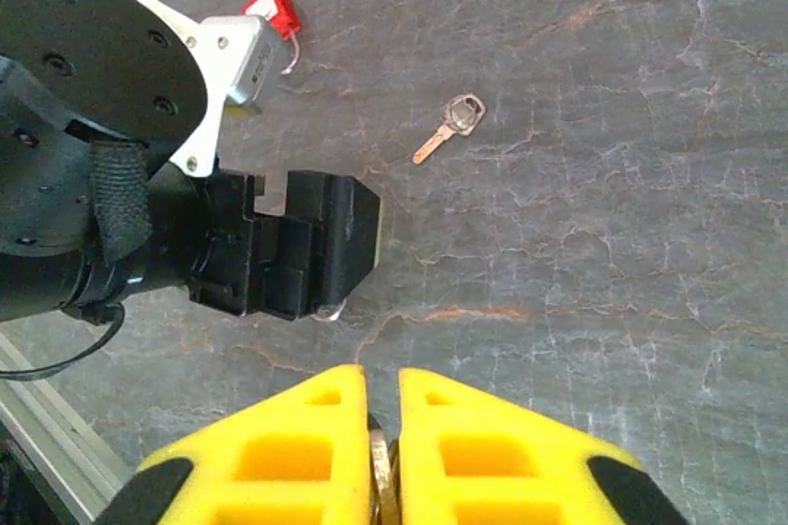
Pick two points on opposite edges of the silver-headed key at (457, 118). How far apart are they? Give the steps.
True size ~ 4.8 cm
Opposite edges: (425, 160), (476, 96)
Apparent size = sqrt((476 - 425)**2 + (160 - 96)**2) = 82 px
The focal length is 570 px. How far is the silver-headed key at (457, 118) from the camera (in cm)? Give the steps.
Depth = focal length * true size / apparent size = 570 * 4.8 / 82 = 33.4 cm
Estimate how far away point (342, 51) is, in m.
0.412
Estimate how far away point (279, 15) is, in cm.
43.6
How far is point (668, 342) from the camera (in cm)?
24.1
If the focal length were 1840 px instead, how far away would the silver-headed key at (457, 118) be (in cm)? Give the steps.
Depth = focal length * true size / apparent size = 1840 * 4.8 / 82 = 107.7 cm
